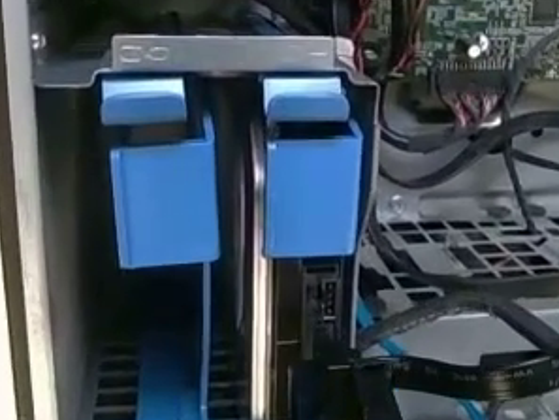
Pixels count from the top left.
**Question:** Give me the range from the camera to the point at (484, 49). No need to be exact. Don't use digits.
**Answer:** thirty centimetres

**Question:** How far does the disk seen at (307, 183) lie from the point of view of this shot? No need to be exact. Don't use digits.
**Answer:** fifteen centimetres

**Question:** How far away from the viewer does the point at (541, 144) sit? No need to be exact. Don't use digits.
**Answer:** thirty-three centimetres

**Question:** Determine the distance from the point at (460, 48) to the disk seen at (307, 183). No need to be exact. Don't use digits.
**Answer:** seventeen centimetres

**Question:** In this image, which is closer: the point at (460, 48) or the point at (187, 10)?
**Answer:** the point at (187, 10)

**Question:** What's the camera depth reading for the point at (315, 138)? No need to be exact. Don't use digits.
**Answer:** fifteen centimetres

**Question:** How far back from the lens is the point at (51, 368)? No need to be exact. Don't use digits.
**Answer:** fifteen centimetres

